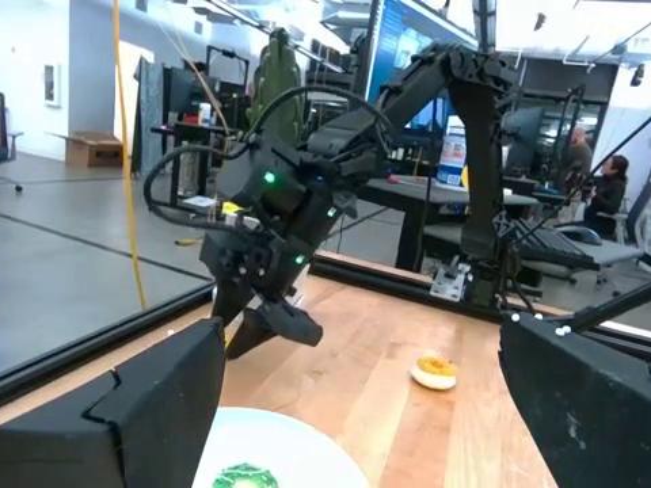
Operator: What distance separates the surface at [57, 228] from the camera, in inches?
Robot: 136.8 in.
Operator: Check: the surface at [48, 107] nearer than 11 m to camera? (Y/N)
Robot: Y.
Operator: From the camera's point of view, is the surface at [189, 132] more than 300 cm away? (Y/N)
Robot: Y.
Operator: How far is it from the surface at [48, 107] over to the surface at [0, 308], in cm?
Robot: 431.6 cm.
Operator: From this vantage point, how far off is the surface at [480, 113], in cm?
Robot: 58.7 cm.
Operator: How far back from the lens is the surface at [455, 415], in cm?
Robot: 44.6 cm.
